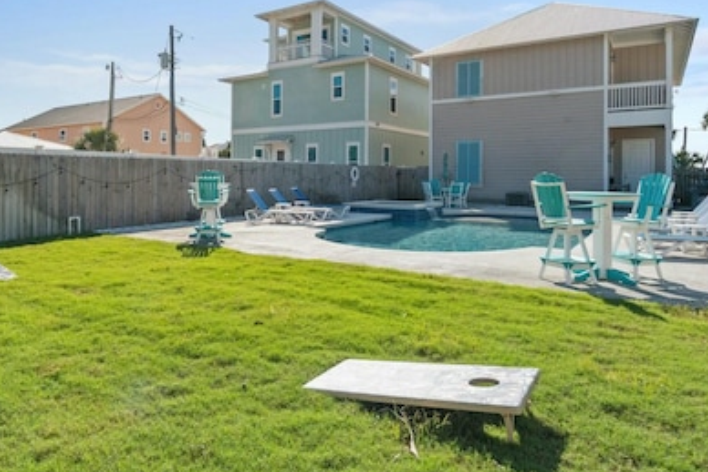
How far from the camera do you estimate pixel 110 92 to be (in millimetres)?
30230

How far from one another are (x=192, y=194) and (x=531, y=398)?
8423 mm

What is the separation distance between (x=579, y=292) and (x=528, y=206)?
15046 millimetres

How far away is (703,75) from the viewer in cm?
3303

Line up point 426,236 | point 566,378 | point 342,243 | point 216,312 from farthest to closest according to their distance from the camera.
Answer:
point 426,236, point 342,243, point 216,312, point 566,378

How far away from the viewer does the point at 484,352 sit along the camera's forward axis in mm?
4232

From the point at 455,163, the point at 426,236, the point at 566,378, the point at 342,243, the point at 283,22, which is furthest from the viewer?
the point at 283,22

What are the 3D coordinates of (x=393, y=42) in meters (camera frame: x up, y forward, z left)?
(10.97, 31.59, -2.10)

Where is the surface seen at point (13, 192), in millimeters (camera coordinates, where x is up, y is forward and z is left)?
(835, 10021, 6611)

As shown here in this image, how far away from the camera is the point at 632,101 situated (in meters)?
19.8

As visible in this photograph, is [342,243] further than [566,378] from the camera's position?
Yes

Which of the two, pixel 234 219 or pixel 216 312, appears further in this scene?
pixel 234 219

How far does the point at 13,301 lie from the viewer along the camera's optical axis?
5331 millimetres

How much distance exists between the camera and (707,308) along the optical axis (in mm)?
5800

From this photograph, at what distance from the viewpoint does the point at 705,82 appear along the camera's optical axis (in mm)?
37090

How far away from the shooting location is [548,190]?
7.15 metres

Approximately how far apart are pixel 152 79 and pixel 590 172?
23305 mm

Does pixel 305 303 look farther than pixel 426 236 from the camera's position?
No

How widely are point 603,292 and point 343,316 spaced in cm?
301

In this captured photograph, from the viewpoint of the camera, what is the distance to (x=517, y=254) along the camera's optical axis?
940 centimetres

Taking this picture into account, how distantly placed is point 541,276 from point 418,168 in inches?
756

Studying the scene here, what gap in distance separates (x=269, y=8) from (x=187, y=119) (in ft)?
73.3

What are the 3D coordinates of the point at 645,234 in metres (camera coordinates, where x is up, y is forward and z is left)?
(0.07, 7.97, -3.69)
